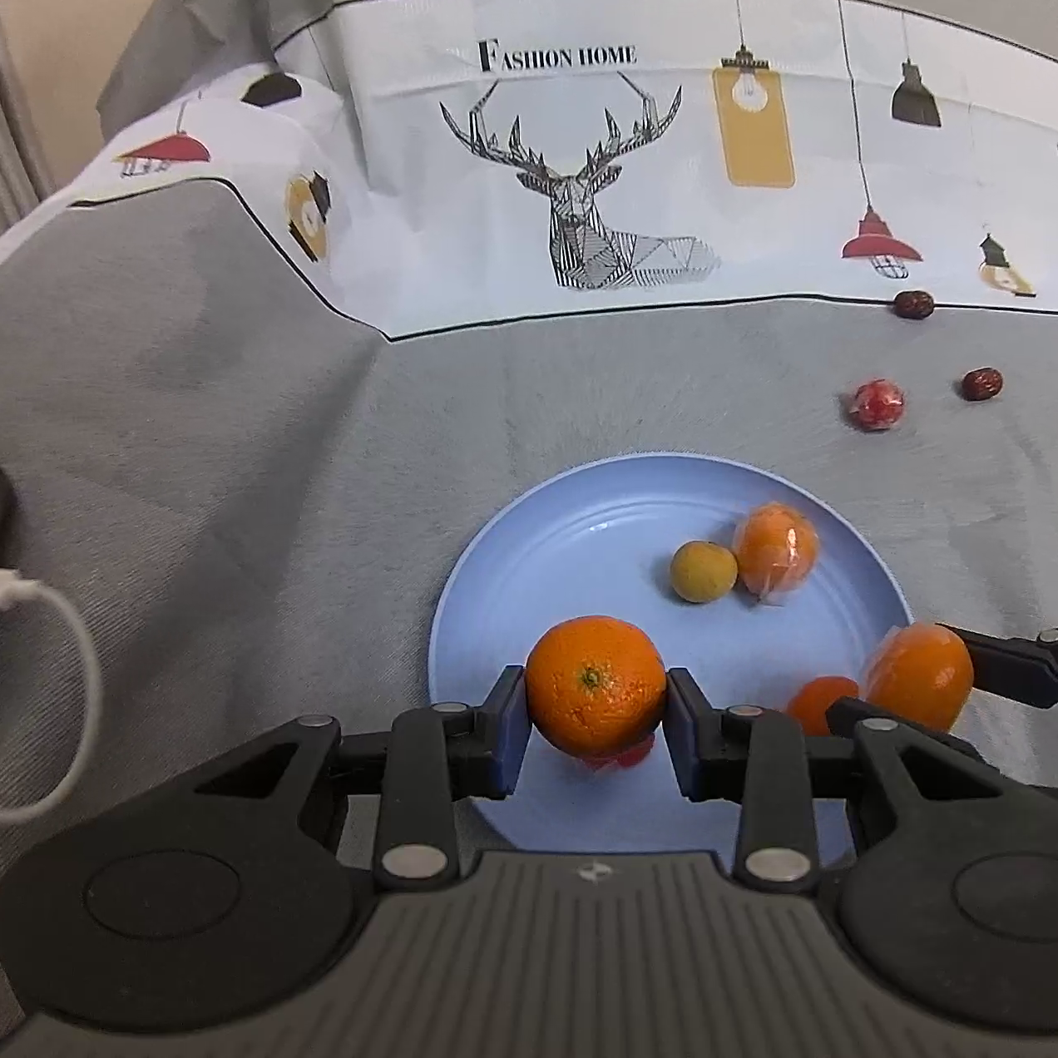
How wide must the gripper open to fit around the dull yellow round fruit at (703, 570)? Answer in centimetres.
about 2.9 centimetres
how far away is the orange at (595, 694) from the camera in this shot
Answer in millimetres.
about 131 millimetres
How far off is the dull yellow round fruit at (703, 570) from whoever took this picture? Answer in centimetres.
about 25.7 centimetres
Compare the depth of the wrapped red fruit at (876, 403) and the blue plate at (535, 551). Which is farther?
the wrapped red fruit
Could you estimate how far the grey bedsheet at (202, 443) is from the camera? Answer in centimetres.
about 19.4 centimetres
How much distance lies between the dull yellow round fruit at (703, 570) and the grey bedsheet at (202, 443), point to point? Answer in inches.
about 8.1 inches
